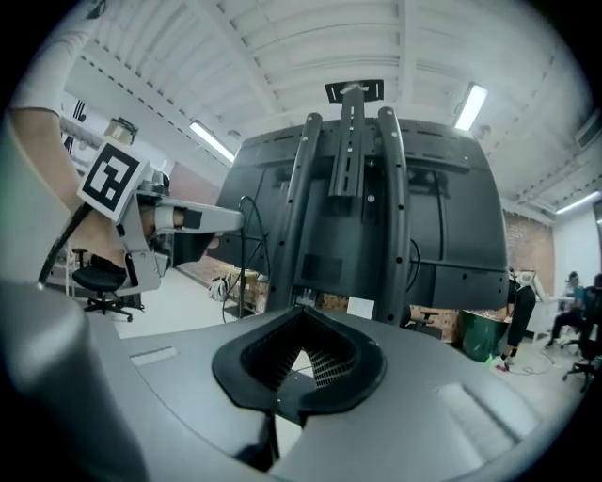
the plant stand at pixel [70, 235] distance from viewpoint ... Can't see any plant stand
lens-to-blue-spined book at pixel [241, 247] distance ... Not in this picture
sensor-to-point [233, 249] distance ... 45.6 cm
